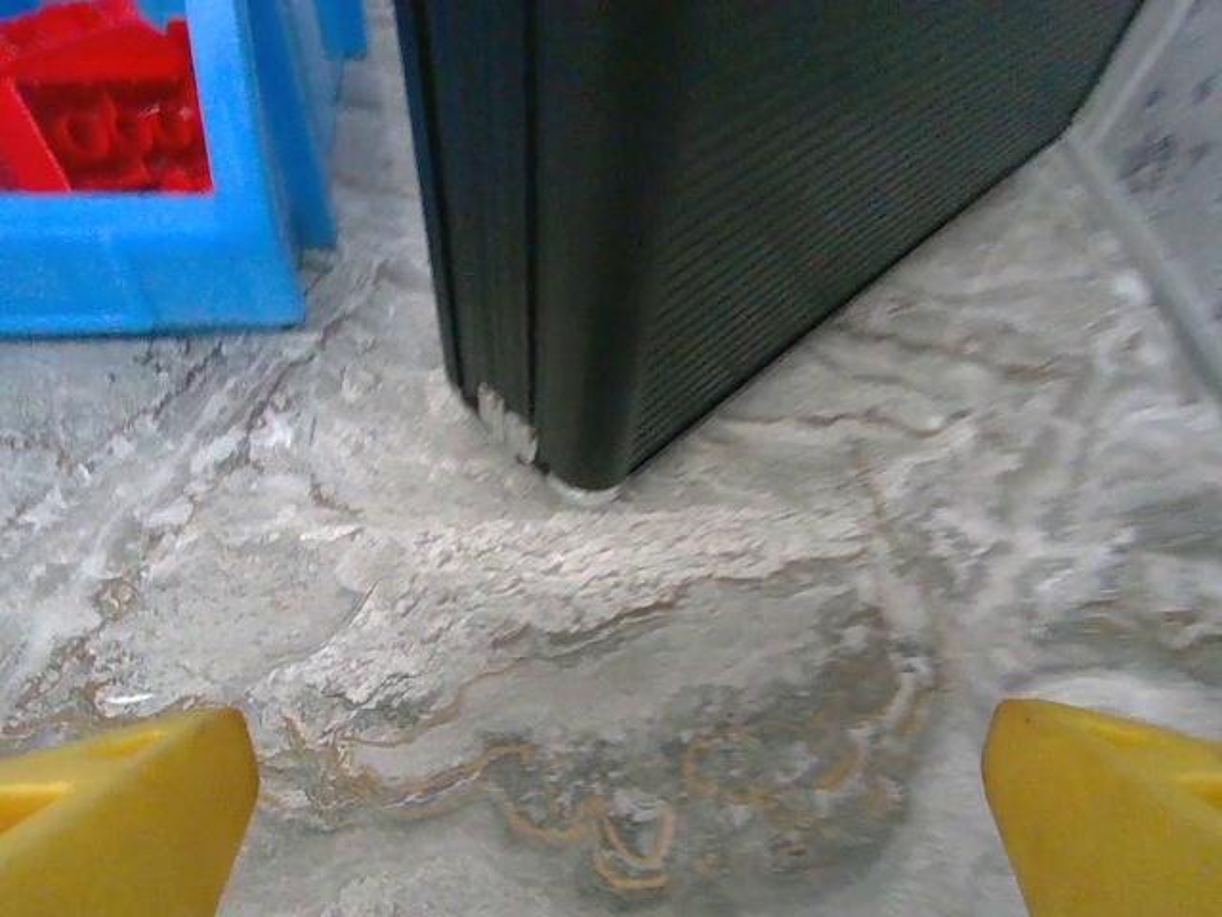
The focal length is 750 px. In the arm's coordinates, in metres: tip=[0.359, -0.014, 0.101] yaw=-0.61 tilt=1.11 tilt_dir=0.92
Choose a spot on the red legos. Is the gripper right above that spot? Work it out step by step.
Red legos: pixel (86, 106)
Spot straight below the gripper: (589, 867)
Gap right in the picture ~ -0.162 m
Gap up in the picture ~ 0.203 m
Picture right, in the arm's axes = (cos(yaw), sin(yaw)) = (cos(-0.61), sin(-0.61)) = (0.820, -0.573)
Picture up, in the arm's axes = (-sin(yaw), cos(yaw)) = (0.573, 0.820)
Move = gap right * picture right + gap up * picture up = -0.162 * (0.820, -0.573) + 0.203 * (0.573, 0.820) = (-0.017, 0.259) m
New position = tip + move = (0.359, -0.014) + (-0.017, 0.259) = (0.342, 0.245) m
Length of the move = sqrt((-0.017)**2 + 0.259**2) = 0.260 m
Lined up (within 0.02 m)? 0.260 >= 0.02, so no
